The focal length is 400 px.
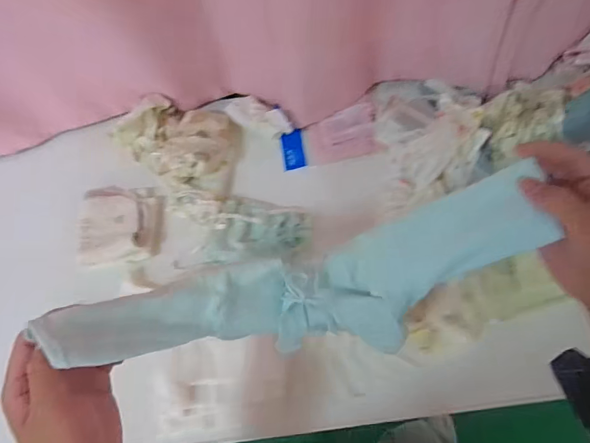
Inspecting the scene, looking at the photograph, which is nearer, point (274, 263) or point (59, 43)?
point (274, 263)

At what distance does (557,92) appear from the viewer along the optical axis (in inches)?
28.25

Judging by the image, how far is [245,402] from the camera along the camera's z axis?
551mm

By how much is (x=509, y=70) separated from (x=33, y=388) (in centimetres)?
79.3

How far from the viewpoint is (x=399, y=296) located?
40.2cm

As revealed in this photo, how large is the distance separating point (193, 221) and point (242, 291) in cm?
30.9

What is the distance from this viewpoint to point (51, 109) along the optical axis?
0.73 m

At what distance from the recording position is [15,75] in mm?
659

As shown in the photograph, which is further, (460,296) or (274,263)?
(460,296)

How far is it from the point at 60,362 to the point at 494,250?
371mm

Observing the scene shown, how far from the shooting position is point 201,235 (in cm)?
66.2

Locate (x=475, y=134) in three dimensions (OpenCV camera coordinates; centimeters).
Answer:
(28.1, -13.5, 62.3)

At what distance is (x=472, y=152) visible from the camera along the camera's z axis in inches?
24.80

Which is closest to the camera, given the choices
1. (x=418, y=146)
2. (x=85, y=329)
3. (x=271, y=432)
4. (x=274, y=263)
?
(x=85, y=329)

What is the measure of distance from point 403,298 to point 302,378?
233 millimetres

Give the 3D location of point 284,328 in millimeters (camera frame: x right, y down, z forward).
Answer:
(-12, 113, 422)

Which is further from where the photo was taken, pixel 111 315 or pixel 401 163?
pixel 401 163

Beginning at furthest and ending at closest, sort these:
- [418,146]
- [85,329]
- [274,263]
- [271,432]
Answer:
1. [418,146]
2. [271,432]
3. [274,263]
4. [85,329]

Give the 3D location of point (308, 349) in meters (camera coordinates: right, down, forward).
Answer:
(0.019, 0.182, 0.569)

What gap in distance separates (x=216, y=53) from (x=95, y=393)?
0.59m

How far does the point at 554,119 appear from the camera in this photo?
64.7cm

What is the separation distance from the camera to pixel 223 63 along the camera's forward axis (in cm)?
73.6

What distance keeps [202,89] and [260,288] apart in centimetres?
50.2
